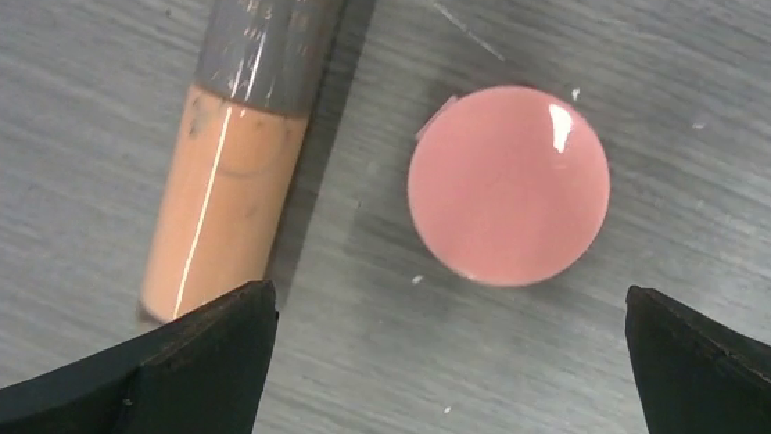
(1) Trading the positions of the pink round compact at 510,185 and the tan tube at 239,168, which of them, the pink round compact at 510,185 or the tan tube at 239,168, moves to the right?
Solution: the tan tube
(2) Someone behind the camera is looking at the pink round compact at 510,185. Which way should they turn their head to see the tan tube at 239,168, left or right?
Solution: left
